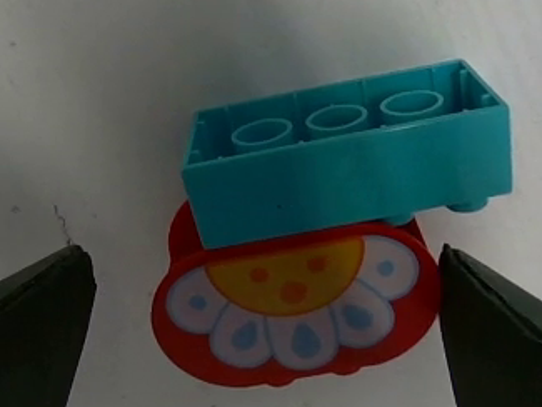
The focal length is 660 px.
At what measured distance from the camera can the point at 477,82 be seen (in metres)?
0.13

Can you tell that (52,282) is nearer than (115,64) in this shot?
Yes

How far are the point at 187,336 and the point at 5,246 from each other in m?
0.06

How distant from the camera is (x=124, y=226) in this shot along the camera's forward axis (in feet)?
0.55

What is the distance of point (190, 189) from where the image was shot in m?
0.12

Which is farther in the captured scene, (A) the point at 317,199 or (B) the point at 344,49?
(B) the point at 344,49

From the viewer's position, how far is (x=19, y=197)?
16.5 cm

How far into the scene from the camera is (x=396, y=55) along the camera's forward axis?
5.83 inches

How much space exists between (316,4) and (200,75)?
3.1 cm

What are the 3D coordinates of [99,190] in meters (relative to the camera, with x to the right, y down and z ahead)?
(-0.043, -0.003, 0.164)

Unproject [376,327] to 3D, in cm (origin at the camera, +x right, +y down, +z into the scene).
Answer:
(2.3, 2.7, 14.2)

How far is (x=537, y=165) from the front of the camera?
16.2 cm

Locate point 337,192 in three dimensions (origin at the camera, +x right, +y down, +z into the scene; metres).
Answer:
(0.013, -0.002, 0.126)

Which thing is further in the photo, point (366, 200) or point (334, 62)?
point (334, 62)

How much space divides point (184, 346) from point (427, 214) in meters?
0.07

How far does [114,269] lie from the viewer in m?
0.17

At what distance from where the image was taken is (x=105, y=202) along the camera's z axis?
16.6cm

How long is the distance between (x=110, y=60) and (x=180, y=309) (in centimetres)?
5.8

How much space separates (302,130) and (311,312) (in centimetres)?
4.1

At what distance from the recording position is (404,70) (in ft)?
0.47
